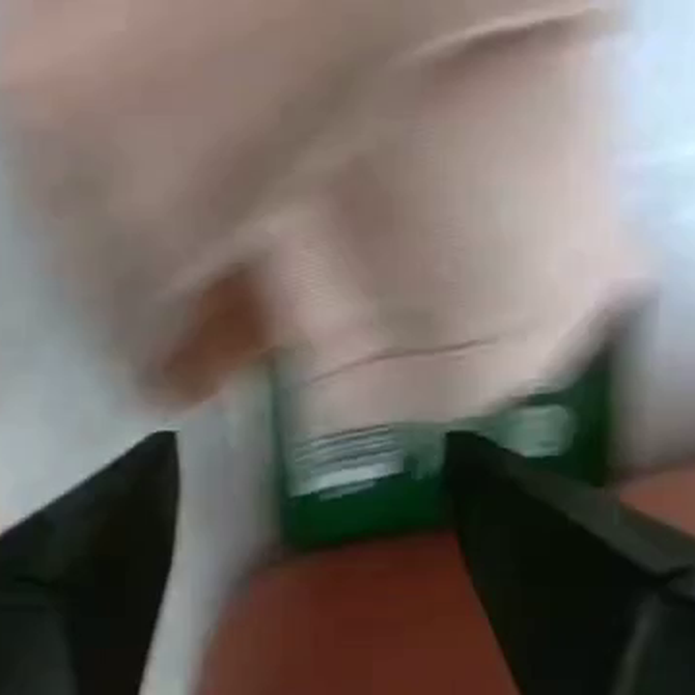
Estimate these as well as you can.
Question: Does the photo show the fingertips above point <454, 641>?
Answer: Yes.

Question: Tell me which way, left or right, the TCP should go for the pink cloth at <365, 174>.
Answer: Right, no doubt.

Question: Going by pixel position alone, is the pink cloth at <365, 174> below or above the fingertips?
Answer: In the photo, the pink cloth at <365, 174> is above the fingertips.

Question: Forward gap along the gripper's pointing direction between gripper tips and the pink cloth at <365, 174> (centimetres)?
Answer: 5.5 cm forward.

